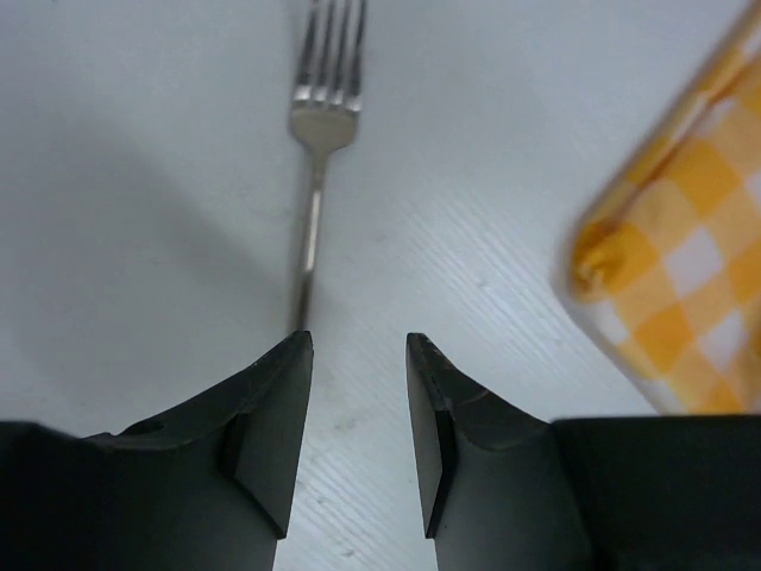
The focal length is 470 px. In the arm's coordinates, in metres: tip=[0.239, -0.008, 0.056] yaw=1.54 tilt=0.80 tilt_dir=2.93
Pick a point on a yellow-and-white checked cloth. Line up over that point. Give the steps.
Yellow-and-white checked cloth: pixel (667, 261)
Going straight down, the gripper lands at: (349, 318)
Error right in the image ≈ 0.134 m
Error up in the image ≈ 0.023 m
Image right, in the arm's axes = (cos(yaw), sin(yaw)) = (cos(1.54), sin(1.54)) = (0.031, 1.000)
Image up, in the arm's axes = (-sin(yaw), cos(yaw)) = (-1.000, 0.031)
Move = error right × image right + error up × image up = 0.134 × (0.031, 1.000) + 0.023 × (-1.000, 0.031) = (-0.019, 0.135) m
New position = tip + move = (0.239, -0.008) + (-0.019, 0.135) = (0.220, 0.127) m
Distance to move = √((-0.019)² + 0.135²) = 0.136 m
Lined up to begin with (within 0.02 m)? 0.136 ≥ 0.02, so no
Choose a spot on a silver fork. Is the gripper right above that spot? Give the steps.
Silver fork: pixel (326, 104)
Going straight down, the gripper lands at: (349, 318)
Error right in the image ≈ -0.008 m
Error up in the image ≈ 0.086 m
Image right, in the arm's axes = (cos(yaw), sin(yaw)) = (cos(1.54), sin(1.54)) = (0.031, 1.000)
Image up, in the arm's axes = (-sin(yaw), cos(yaw)) = (-1.000, 0.031)
Move = error right × image right + error up × image up = -0.008 × (0.031, 1.000) + 0.086 × (-1.000, 0.031) = (-0.086, -0.005) m
New position = tip + move = (0.239, -0.008) + (-0.086, -0.005) = (0.153, -0.013) m
Distance to move = √((-0.086)² + (-0.005)²) = 0.086 m
Lined up (within 0.02 m)? 0.086 ≥ 0.02, so no
